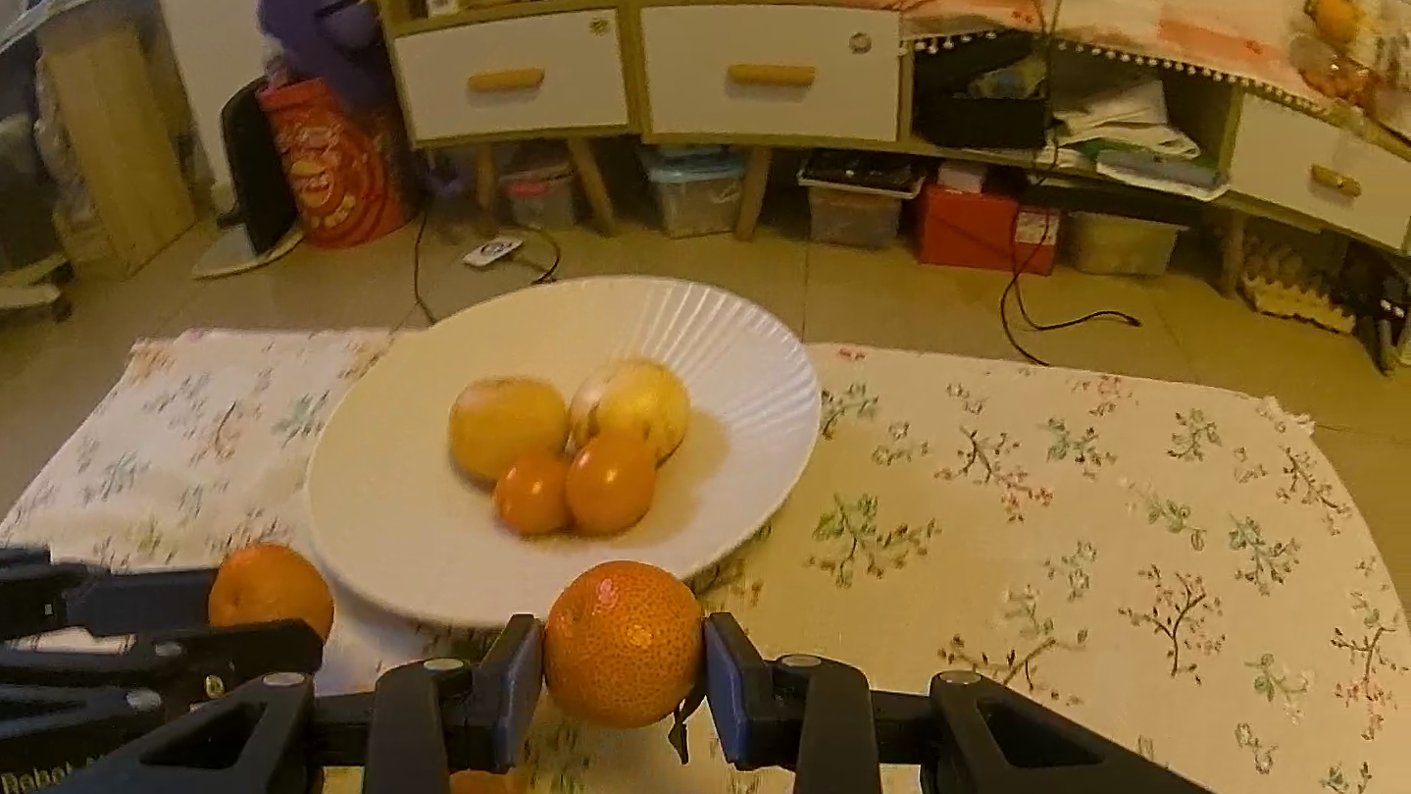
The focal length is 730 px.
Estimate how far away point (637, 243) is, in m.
1.141
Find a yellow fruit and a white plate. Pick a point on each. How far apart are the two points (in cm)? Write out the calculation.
Yellow fruit: at (504, 418), depth: about 28.7 cm
White plate: at (400, 524), depth: about 27.6 cm
Gap across the image: about 5.8 cm
Depth gap = 28.7 - 27.6 = 1.1 cm
Distance = sqrt(gap across the image^2 + depth gap^2) = sqrt(5.8^2 + 1.1^2) = 5.9 cm
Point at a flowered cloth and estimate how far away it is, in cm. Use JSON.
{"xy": [1157, 559], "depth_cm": 24.2}
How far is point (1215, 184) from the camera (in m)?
0.733
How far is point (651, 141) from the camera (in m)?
1.014
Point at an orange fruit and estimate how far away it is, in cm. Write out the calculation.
Location: (624, 630)
Edges: (622, 560), (622, 727)
Apparent size = 727 - 560 = 167 px
Physical size: about 3.2 cm
Depth = focal length * physical size / apparent size = 730 * 3.2 / 167 = 14.0 cm
